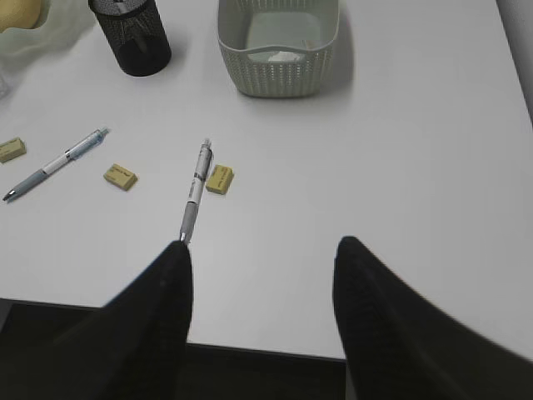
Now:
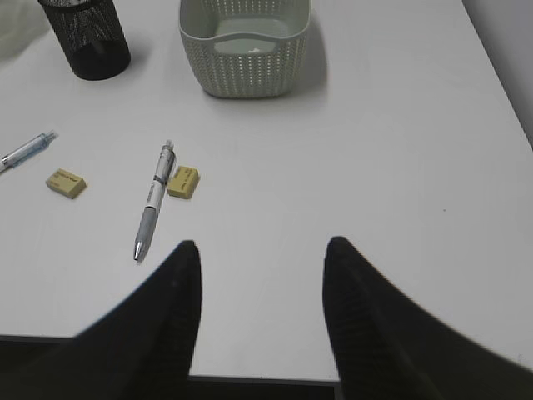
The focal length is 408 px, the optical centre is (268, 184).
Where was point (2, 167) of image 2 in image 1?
[65, 159]
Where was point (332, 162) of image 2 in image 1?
[353, 164]
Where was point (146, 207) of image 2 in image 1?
[188, 202]
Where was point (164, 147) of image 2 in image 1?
[203, 146]
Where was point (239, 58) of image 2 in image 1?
[271, 66]
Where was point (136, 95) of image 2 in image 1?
[178, 92]
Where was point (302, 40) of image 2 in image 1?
[330, 49]
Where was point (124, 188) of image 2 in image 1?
[169, 183]
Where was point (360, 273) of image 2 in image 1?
on the gripper
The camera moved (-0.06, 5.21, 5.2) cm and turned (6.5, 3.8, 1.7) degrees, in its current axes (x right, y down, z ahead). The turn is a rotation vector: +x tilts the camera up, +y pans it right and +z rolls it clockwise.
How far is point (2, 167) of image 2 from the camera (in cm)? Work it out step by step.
In image 1: (65, 159)
Lens distortion: small
With the camera's turn undone = (65, 159) rotated by (-6.5, -3.8, -1.7) degrees = (30, 212)
Disparity in y = 212 - 167 = 45 px
Pixels from centre = 212 - 184 = 28 px
Depth = (focal length * move down - pixels from centre * move ahead) / disparity = (408 * 5.21 - 28 * 5.2) / 45 = (2125.68 - 145.6) / 45 = 1980.08 / 45 = 44.0 cm
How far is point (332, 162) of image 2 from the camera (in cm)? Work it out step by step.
In image 1: (353, 164)
Lens distortion: small
With the camera's turn undone = (353, 164) rotated by (-6.5, -3.8, -1.7) degrees = (325, 208)
Disparity in y = 208 - 162 = 46 px
Pixels from centre = 208 - 184 = 24 px
Depth = (focal length * move down - pixels from centre * move ahead) / disparity = (408 * 5.21 - 24 * 5.2) / 46 = (2125.68 - 124.8) / 46 = 2000.88 / 46 = 43.5 cm
